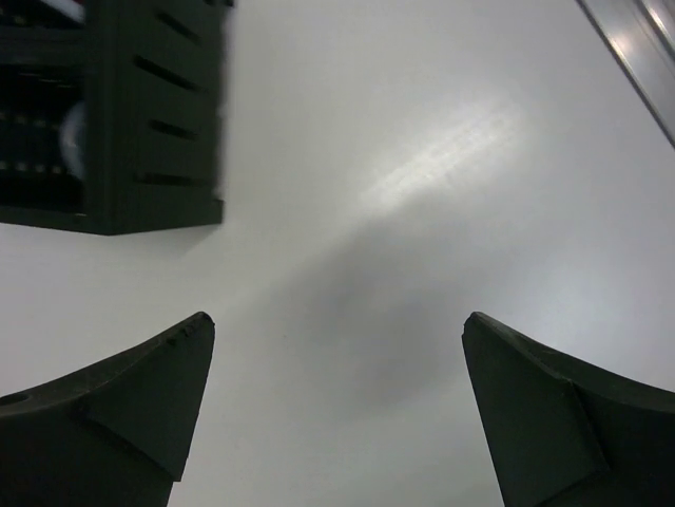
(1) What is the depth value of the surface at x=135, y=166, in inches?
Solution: 9.1 in.
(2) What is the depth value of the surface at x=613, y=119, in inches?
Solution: 11.1 in.
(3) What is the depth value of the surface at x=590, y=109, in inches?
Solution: 11.1 in.
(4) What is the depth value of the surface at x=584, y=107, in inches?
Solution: 11.2 in.
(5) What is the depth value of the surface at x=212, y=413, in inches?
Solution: 14.5 in.
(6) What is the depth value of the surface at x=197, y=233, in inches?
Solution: 13.7 in.
